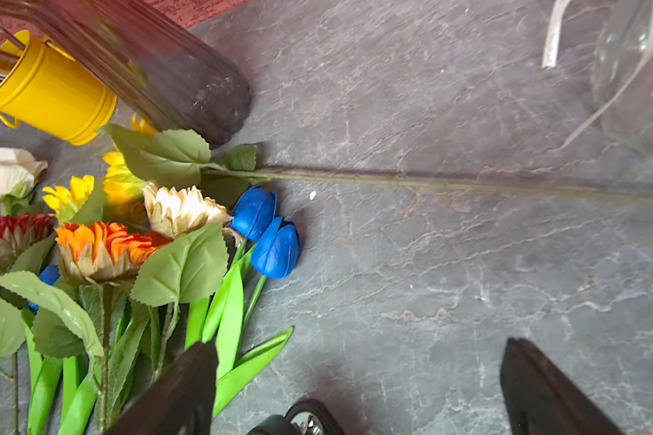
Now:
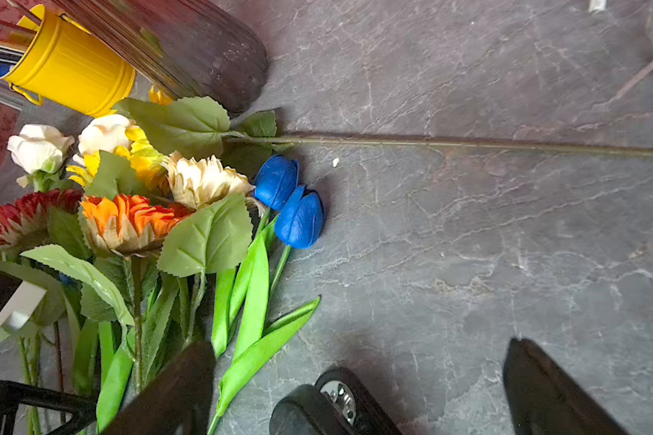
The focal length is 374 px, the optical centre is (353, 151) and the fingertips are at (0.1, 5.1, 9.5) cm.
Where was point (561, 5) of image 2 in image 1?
[519, 59]
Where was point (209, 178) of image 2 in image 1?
[188, 208]
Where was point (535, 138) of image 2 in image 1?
[497, 178]
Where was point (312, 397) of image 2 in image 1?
[282, 427]
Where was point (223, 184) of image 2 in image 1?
[202, 214]
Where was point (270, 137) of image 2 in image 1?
[249, 171]
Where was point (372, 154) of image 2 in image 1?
[347, 188]
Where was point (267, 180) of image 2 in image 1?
[245, 211]
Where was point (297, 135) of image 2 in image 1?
[275, 169]
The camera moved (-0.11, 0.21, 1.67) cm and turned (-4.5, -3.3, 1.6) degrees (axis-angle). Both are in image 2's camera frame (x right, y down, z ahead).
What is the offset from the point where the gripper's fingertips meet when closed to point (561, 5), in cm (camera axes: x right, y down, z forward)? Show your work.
Same point in image 1: (519, 59)
Lens distortion: small
Without the rotation = (519, 59) rotated by (4.5, 3.3, -1.6) degrees = (547, 19)
Disparity in x = 547 - 561 = -14 px
Pixels from centre = 547 - 353 = 194 px
Depth = (focal length * move right - pixels from centre * move ahead) / disparity = (374 * (-0.11) - 194 * 1.67) / (-14) = (-41.14 - 323.98) / (-14) = -365.12 / (-14) = 26.1 cm
Right of the camera: about 14.5 cm
Down from the camera: about -9.6 cm
From the fingertips = (right, down, depth) - fingertips = (14.5, -9.6, 26.1) - (0.1, 5.1, 9.5) = (14.4, -14.7, 16.6) cm
Would the fingertips close on that exact spot? no
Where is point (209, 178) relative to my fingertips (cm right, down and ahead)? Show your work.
Same point in image 1: (188, 208)
Lens distortion: small
Without the rotation = (188, 208) rotated by (4.5, 3.3, -1.6) degrees = (216, 181)
Disparity in x = 216 - 209 = 7 px, too small to triangulate
Estimated depth: about 28.2 cm
Right of the camera = (x - centre x) * depth / focal length = (209 - 353) * 28.2 / 374 = -10.9 cm
Down from the camera = (y - centre y) * depth / focal length = (178 - 151) * 28.2 / 374 = 2.0 cm
From the fingertips = (right, down, depth) - fingertips = (-10.9, 2.0, 28.2) - (0.1, 5.1, 9.5) = (-11.0, -3.1, 18.7) cm
Would the fingertips close on that exact spot? no
